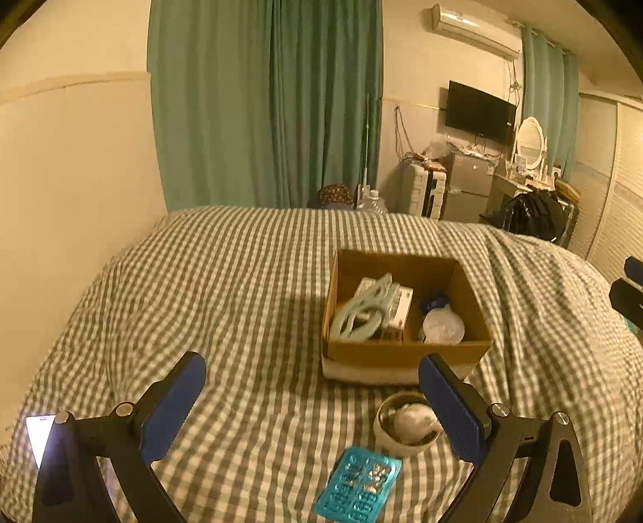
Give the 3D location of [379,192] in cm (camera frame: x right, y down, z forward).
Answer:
(58.2, -69.6, 249.4)

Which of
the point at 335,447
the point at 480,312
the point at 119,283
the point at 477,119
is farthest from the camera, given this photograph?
the point at 477,119

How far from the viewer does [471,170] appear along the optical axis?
1.832 metres

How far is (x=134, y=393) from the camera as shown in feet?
0.872

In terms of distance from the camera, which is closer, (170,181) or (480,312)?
(480,312)

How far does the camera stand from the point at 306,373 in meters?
0.367

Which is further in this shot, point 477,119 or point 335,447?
point 477,119

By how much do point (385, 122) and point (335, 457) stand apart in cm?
251.4

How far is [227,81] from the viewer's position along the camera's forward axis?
1091mm

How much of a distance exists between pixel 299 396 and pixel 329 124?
247.0 cm

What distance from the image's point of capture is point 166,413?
63 mm

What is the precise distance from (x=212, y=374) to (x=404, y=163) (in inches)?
94.17

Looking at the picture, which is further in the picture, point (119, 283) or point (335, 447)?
point (119, 283)

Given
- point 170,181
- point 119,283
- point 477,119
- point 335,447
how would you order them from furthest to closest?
1. point 477,119
2. point 170,181
3. point 119,283
4. point 335,447

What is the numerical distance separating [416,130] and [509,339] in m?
2.278

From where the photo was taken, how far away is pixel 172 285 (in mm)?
467

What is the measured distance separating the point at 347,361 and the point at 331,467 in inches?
5.53

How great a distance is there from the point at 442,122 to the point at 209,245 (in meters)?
2.399

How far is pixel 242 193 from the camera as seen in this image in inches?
60.99

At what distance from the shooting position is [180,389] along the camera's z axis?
0.075 meters

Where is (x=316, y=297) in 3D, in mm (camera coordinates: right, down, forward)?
(-11, 72, 512)

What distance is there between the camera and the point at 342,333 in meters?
0.315

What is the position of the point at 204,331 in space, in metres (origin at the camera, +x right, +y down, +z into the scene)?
(-0.206, 0.120, 0.411)
